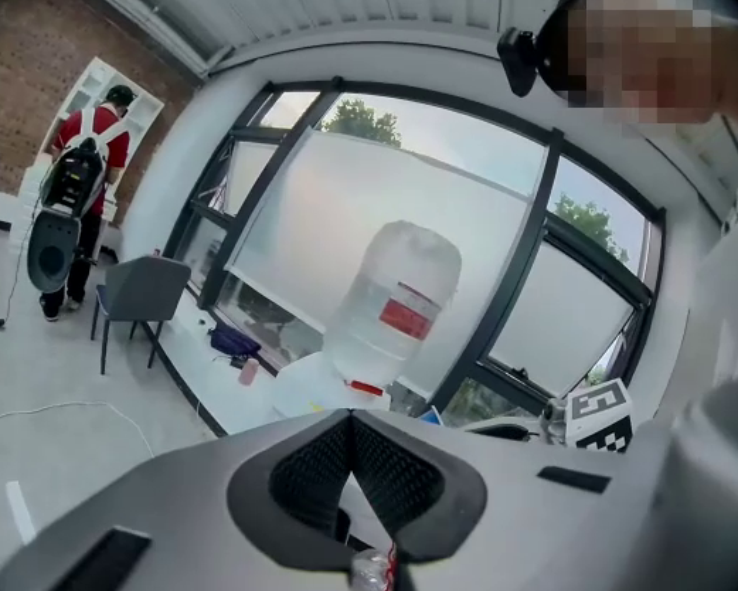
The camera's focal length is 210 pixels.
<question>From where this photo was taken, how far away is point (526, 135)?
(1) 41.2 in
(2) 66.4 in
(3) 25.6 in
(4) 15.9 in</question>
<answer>(1)</answer>
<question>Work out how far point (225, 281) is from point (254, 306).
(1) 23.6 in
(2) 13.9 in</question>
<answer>(2)</answer>
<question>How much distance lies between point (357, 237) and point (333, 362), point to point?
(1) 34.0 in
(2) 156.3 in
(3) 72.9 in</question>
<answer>(1)</answer>
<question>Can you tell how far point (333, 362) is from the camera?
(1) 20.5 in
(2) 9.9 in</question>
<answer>(1)</answer>
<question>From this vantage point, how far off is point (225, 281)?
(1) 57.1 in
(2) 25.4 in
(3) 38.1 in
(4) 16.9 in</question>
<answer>(1)</answer>
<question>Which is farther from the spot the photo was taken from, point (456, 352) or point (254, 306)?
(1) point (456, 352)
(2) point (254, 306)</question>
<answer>(2)</answer>
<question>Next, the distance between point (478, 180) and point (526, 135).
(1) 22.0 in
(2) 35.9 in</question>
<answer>(1)</answer>
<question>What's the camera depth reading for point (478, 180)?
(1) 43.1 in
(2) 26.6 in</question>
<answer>(1)</answer>
